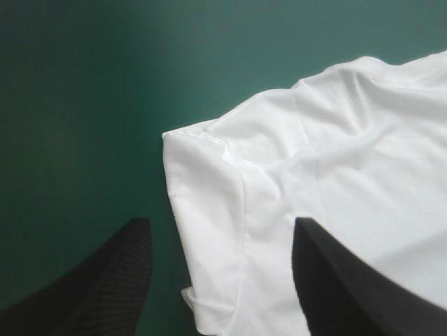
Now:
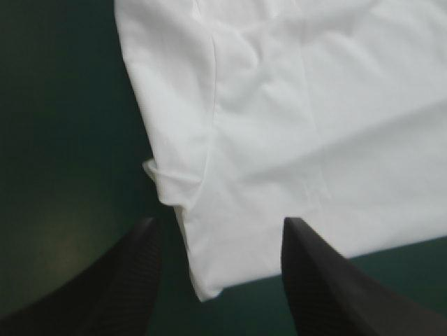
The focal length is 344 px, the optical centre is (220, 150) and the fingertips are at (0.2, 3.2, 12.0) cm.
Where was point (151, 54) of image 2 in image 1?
[191, 190]
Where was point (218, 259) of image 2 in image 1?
out of view
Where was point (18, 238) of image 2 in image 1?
out of view
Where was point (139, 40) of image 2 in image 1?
[181, 178]
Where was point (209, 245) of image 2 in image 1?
out of view
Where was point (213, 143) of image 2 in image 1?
[244, 272]
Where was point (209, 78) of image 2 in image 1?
[239, 210]
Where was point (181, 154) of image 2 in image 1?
[216, 283]
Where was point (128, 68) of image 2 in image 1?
[172, 201]
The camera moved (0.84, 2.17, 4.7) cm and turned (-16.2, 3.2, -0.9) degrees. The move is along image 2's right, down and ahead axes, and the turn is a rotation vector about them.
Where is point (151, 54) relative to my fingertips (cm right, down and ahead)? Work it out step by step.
Match in image 1: (191, 190)
Lens distortion: small
Without the rotation = (191, 190) rotated by (16.2, -3.2, 0.9) degrees = (171, 91)
Parallax in y = 91 - 54 = 37 px
Pixels from centre = 91 - 150 = -59 px
Depth = (focal length · move down - pixels from centre · move ahead) / parallax = (344 · 2.17 - (-59) · 4.7) / 37 = (746.48 - (-277.3)) / 37 = 1023.78 / 37 = 27.7 cm
Right of the camera = (x - centre x) · depth / focal length = (151 - 220) · 27.7 / 344 = -5.6 cm
Down from the camera = (y - centre y) · depth / focal length = (54 - 150) · 27.7 / 344 = -7.7 cm
Offset = (right, down, depth) - fingertips = (-5.6, -7.7, 27.7) - (0.2, 3.2, 12.0) = (-5.8, -10.9, 15.7) cm
Is that point where the fingertips would close? no
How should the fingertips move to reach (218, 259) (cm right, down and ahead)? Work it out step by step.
Match in image 1: out of view, so can't triangulate
Depth ≈ 28.7 cm
Right of the camera = (x - centre x) · depth / focal length = (218 - 220) · 28.7 / 344 = -0.2 cm
Down from the camera = (y - centre y) · depth / focal length = (259 - 150) · 28.7 / 344 = 9.1 cm
Offset = (right, down, depth) - fingertips = (-0.2, 9.1, 28.7) - (0.2, 3.2, 12.0) = (-0.4, 5.9, 16.7) cm
Is that point where the fingertips would close? no
